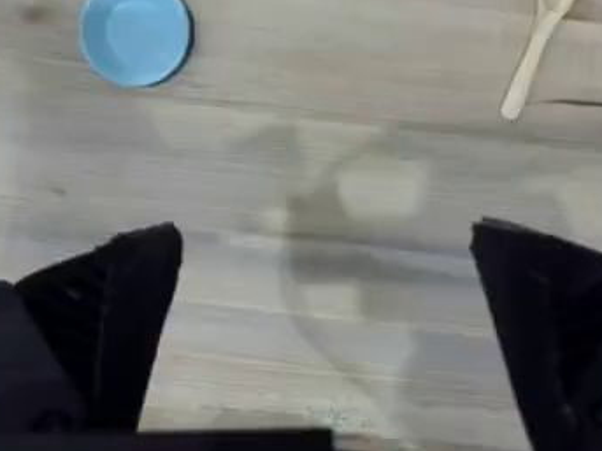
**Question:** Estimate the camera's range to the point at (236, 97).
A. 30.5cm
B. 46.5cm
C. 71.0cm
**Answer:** B

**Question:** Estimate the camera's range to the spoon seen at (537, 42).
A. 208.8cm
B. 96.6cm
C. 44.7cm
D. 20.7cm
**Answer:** C

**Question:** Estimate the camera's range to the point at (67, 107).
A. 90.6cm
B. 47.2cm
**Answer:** B

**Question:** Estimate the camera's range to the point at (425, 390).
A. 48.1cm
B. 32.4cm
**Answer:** A

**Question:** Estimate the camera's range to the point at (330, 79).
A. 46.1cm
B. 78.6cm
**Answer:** A

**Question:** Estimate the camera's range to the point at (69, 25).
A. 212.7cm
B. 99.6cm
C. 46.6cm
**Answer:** C

